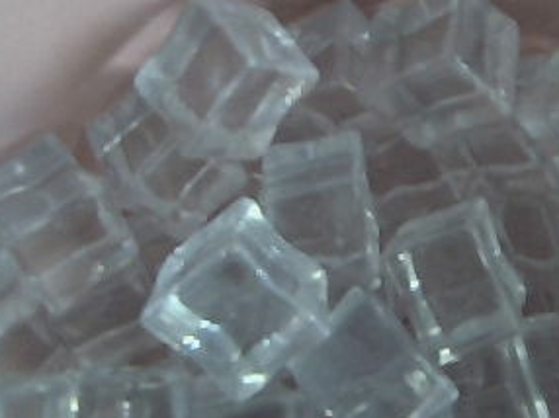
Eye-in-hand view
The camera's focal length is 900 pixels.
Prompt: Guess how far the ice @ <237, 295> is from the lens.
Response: 16.7 cm

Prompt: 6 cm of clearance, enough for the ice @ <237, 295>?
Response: Yes

